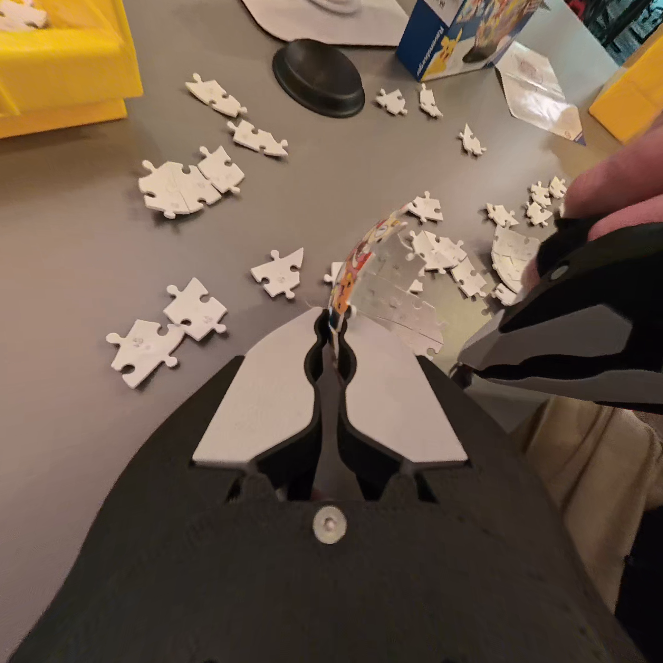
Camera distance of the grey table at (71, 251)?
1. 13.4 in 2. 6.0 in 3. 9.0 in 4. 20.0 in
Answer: 2
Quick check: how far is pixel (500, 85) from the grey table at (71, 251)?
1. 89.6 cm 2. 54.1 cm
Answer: 2
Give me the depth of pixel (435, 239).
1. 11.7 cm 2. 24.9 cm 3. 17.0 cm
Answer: 2
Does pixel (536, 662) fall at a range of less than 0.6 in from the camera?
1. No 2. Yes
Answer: 1
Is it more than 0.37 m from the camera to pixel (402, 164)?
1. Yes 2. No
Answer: 2
